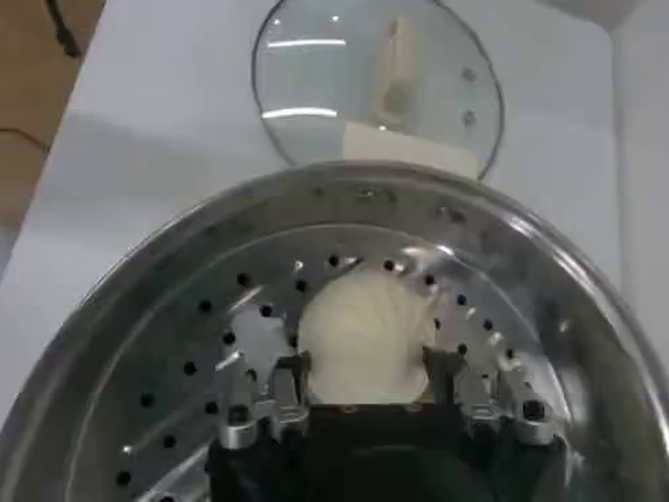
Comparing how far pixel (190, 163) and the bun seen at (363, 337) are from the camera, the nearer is the bun seen at (363, 337).
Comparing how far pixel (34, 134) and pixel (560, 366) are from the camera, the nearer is pixel (560, 366).
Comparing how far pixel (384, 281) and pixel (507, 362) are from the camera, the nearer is pixel (384, 281).
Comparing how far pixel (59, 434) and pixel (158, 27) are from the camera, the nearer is pixel (59, 434).
